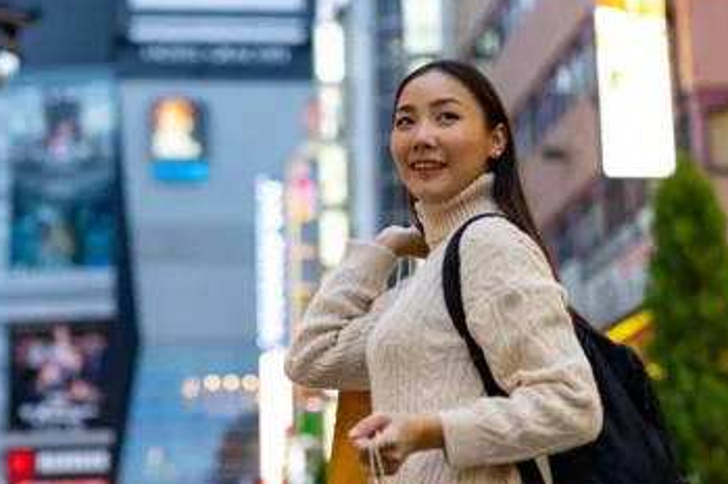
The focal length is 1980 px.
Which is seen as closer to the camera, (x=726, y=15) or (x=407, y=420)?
(x=407, y=420)

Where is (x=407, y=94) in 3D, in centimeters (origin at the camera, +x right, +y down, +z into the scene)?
(7, -23, 310)

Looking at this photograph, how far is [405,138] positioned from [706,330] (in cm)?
1849

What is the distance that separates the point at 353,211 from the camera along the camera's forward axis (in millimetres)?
72419

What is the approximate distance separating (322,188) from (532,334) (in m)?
75.4

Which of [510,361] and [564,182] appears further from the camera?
[564,182]

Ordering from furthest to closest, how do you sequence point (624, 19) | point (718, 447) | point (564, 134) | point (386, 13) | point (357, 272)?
point (386, 13) → point (564, 134) → point (624, 19) → point (718, 447) → point (357, 272)

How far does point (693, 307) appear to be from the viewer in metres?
21.2

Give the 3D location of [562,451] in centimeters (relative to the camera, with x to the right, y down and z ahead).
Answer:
(28, 29, 280)

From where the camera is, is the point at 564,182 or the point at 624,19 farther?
the point at 564,182

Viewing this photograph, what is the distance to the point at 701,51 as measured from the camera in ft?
99.8

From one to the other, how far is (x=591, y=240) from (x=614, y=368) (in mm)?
32864

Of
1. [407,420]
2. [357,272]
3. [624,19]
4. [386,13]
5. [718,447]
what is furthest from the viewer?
[386,13]

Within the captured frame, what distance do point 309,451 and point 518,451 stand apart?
68.3m

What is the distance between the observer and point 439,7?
48973mm

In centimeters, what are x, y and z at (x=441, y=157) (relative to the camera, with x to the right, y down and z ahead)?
(12, -13, 305)

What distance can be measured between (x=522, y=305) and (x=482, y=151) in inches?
14.4

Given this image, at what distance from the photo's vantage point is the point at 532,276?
2.82 meters

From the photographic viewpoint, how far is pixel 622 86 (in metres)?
25.9

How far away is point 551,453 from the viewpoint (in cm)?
279

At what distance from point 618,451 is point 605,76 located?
23939 millimetres

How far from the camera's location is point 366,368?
126 inches

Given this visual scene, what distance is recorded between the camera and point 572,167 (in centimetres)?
3669
